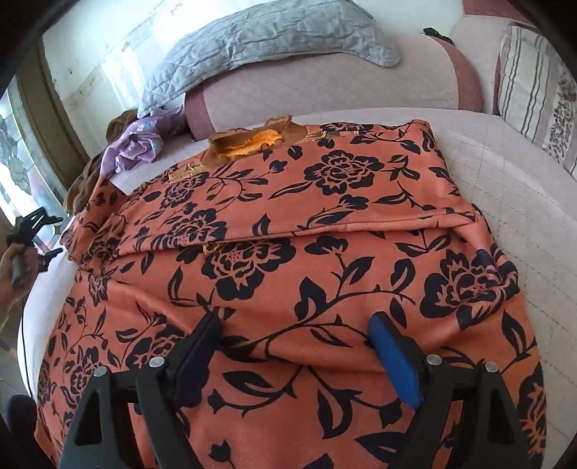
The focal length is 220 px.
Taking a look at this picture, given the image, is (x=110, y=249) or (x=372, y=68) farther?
(x=372, y=68)

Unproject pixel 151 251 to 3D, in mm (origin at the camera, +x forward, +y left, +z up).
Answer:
(183, 134, -2)

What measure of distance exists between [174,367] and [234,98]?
49.7cm

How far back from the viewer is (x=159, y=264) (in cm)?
17.1

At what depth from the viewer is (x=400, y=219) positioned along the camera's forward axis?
135 mm

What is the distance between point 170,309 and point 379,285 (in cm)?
13.6

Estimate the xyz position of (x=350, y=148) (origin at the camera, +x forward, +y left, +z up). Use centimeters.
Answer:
(21.5, -6.3, 10.9)

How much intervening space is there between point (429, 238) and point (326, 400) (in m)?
0.12

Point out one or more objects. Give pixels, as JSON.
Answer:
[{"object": "grey quilted pillow", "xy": [260, 47]}]

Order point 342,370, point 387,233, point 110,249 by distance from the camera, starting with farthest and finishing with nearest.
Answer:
1. point 110,249
2. point 387,233
3. point 342,370

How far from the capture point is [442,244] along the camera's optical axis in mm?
126

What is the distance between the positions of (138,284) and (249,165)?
6.73 inches

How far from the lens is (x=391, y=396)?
0.08 m

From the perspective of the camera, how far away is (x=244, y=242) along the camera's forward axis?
0.16 m

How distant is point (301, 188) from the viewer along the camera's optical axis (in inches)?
7.40

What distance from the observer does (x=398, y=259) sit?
0.13 meters

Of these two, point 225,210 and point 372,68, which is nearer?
point 225,210

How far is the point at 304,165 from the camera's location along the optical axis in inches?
8.28
